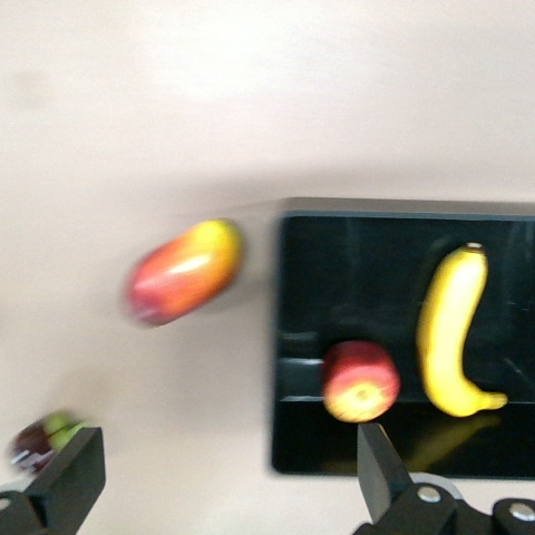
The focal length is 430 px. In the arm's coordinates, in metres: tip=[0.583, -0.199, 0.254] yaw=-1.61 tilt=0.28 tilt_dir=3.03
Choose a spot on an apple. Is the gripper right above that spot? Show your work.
Apple: pixel (360, 376)
Where the gripper would land: (255, 239)
Offset right in the image ≈ 0.096 m
Offset up in the image ≈ -0.113 m
Image right, in the arm's axes = (cos(yaw), sin(yaw)) = (cos(-1.61), sin(-1.61)) = (-0.039, -0.999)
Image up, in the arm's axes = (-sin(yaw), cos(yaw)) = (0.999, -0.039)
Move = offset right × image right + offset up × image up = 0.096 × (-0.039, -0.999) + (-0.113) × (0.999, -0.039) = (-0.117, -0.091) m
New position = tip + move = (0.583, -0.199) + (-0.117, -0.091) = (0.466, -0.290) m
Distance to move = √((-0.117)² + (-0.091)²) = 0.148 m
Lined up (within 0.02 m)? 0.148 ≥ 0.02, so no
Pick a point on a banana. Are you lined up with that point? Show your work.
Banana: pixel (456, 287)
Where the gripper would land: (255, 239)
Offset right in the image ≈ 0.185 m
Offset up in the image ≈ -0.039 m
Image right, in the arm's axes = (cos(yaw), sin(yaw)) = (cos(-1.61), sin(-1.61)) = (-0.039, -0.999)
Image up, in the arm's axes = (-sin(yaw), cos(yaw)) = (0.999, -0.039)
Move = offset right × image right + offset up × image up = 0.185 × (-0.039, -0.999) + (-0.039) × (0.999, -0.039) = (-0.046, -0.183) m
New position = tip + move = (0.583, -0.199) + (-0.046, -0.183) = (0.537, -0.382) m
Distance to move = √((-0.046)² + (-0.183)²) = 0.189 m
Lined up (within 0.02 m)? 0.189 ≥ 0.02, so no
